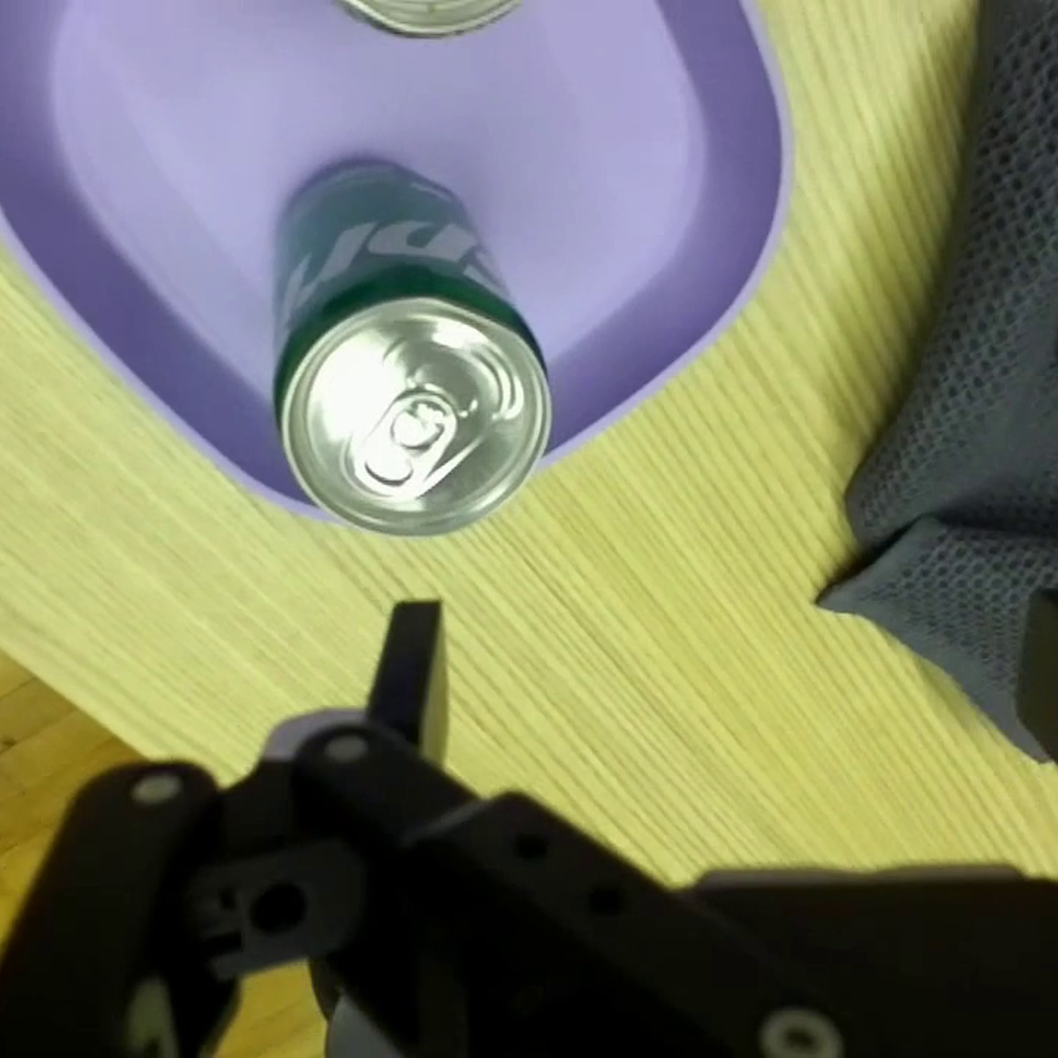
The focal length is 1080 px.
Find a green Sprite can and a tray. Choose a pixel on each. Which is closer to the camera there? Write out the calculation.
Green Sprite can: pixel (409, 376), depth ≈ 21.2 cm
Tray: pixel (160, 112), depth ≈ 27.9 cm
Comparison: 21.2 < 27.9
Closer to the camera: green Sprite can
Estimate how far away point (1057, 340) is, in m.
0.331
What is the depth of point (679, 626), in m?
0.401
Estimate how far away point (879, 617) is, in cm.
40.6
